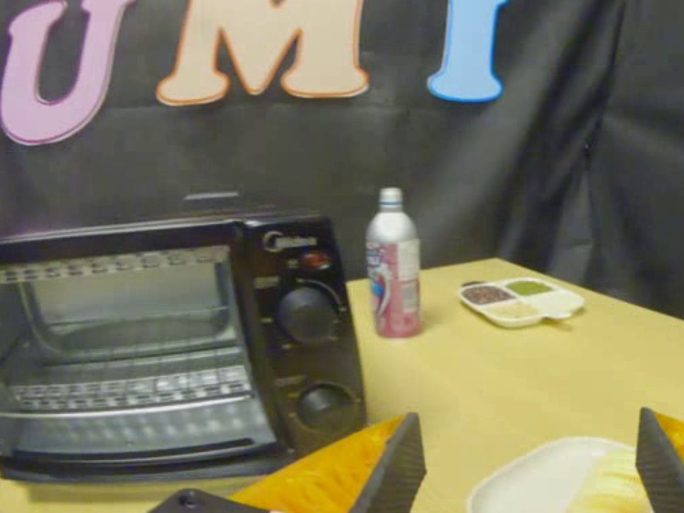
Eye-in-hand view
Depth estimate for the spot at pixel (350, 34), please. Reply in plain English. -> 0.698 m or so.
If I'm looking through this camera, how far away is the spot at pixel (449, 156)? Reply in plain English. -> About 0.826 m.
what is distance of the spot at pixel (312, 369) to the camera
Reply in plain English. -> The spot at pixel (312, 369) sits about 0.280 m away.
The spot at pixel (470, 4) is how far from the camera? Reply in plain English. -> Depth: 0.734 m.
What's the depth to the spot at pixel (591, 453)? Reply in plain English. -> About 0.259 m from the camera.
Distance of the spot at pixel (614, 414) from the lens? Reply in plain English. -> About 0.309 m from the camera.
